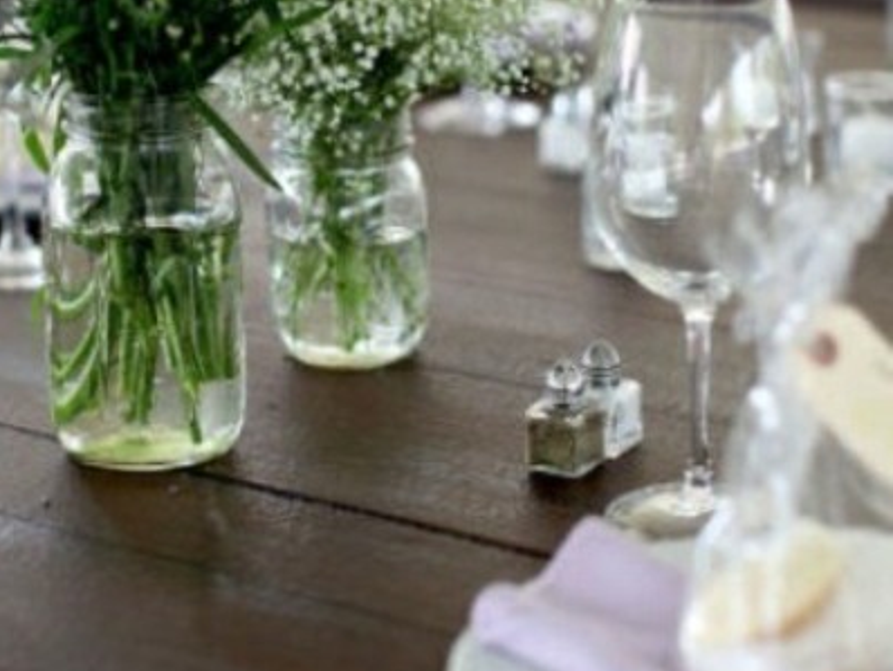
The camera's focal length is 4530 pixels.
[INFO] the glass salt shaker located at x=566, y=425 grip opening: 3.3 centimetres.
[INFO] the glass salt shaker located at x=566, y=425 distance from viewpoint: 192.7 centimetres.
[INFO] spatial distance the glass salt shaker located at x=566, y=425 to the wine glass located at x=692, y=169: 13.3 centimetres.
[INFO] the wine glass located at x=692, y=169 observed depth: 186.7 centimetres.
